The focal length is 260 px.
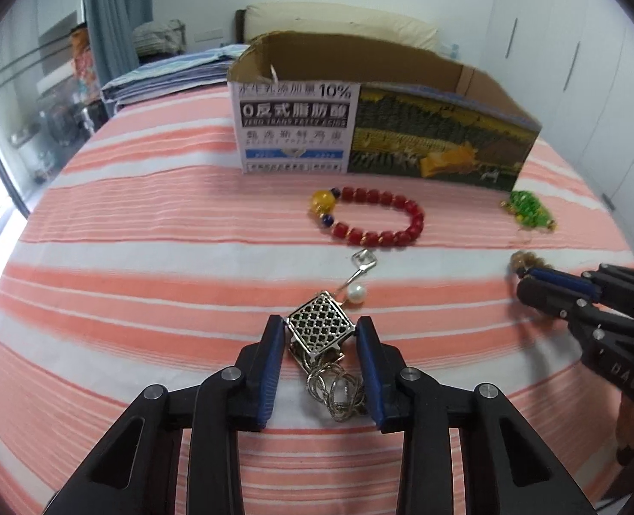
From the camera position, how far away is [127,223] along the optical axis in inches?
6.56

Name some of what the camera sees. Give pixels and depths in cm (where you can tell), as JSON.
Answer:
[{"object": "bedspread", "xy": [150, 273], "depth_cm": 14.3}, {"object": "coiled chain", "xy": [336, 391]}, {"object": "red bead bracelet", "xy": [373, 219]}, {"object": "pillow", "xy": [343, 20]}, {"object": "open cardboard box", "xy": [386, 144], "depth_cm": 18.6}, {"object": "silver lattice pendant", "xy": [323, 335], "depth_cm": 11.2}]

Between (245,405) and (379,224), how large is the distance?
5.67 inches

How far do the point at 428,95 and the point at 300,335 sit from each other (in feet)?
0.573

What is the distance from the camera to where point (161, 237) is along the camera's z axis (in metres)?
0.160

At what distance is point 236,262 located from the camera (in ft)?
0.499

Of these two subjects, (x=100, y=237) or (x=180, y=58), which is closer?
(x=100, y=237)

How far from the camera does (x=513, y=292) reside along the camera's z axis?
0.490 feet

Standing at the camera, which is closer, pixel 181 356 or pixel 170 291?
pixel 181 356

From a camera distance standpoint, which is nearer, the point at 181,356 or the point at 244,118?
the point at 181,356

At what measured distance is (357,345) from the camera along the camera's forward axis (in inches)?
4.27

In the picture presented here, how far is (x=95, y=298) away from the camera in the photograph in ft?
0.415

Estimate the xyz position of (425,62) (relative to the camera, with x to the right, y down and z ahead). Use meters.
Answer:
(0.150, -0.270, 0.269)

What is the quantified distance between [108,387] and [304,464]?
0.109 metres

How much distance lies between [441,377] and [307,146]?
0.583 ft

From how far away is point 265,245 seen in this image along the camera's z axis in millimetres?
161

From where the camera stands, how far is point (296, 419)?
4.04 inches

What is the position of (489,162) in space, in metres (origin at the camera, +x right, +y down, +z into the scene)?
(0.158, -0.087, 0.194)
